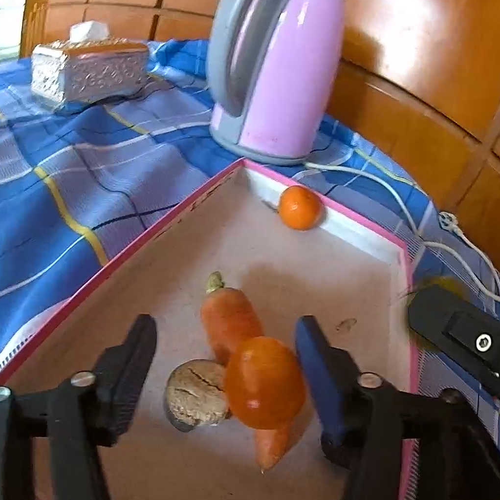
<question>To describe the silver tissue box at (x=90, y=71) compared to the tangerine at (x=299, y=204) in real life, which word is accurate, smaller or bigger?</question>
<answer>bigger</answer>
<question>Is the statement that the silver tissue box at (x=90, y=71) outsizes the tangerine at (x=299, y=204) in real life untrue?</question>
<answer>no</answer>
